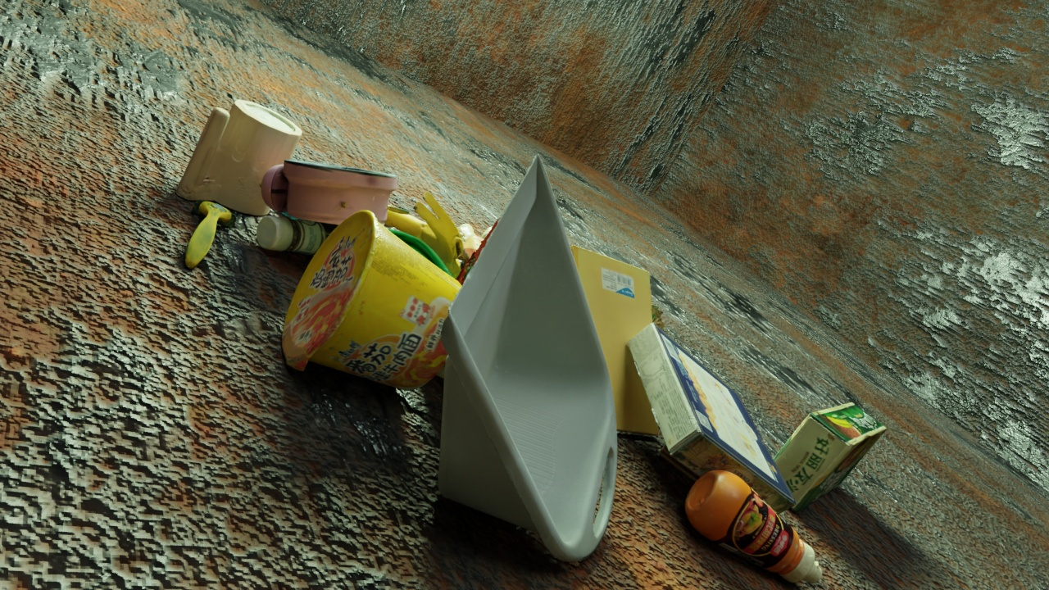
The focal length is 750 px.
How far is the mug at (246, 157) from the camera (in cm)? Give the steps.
Opposite edges: (261, 105), (218, 203)
Actual size across the view ~ 11.8 cm
Size in pixels = sqrt((261 - 218)**2 + (203 - 105)**2) = 107 px
Distance from the camera = focal length * actual size / size in pixels = 750 * 11.8 / 107 = 82.7 cm
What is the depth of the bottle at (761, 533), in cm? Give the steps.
Opposite edges: (698, 478), (813, 583)
Actual size across the view ~ 15.3 cm
Size in pixels = sqrt((813 - 698)**2 + (583 - 478)**2) = 156 px
Distance from the camera = focal length * actual size / size in pixels = 750 * 15.3 / 156 = 73.6 cm
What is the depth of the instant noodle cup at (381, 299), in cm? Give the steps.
Opposite edges: (372, 212), (341, 371)
Actual size across the view ~ 13.9 cm
Size in pixels = sqrt((372 - 341)**2 + (371 - 212)**2) = 162 px
Distance from the camera = focal length * actual size / size in pixels = 750 * 13.9 / 162 = 64.4 cm
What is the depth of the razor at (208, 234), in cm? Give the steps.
Opposite edges: (231, 211), (186, 266)
Actual size across the view ~ 6.8 cm
Size in pixels = sqrt((231 - 186)**2 + (266 - 211)**2) = 71 px
Distance from the camera = focal length * actual size / size in pixels = 750 * 6.8 / 71 = 71.8 cm
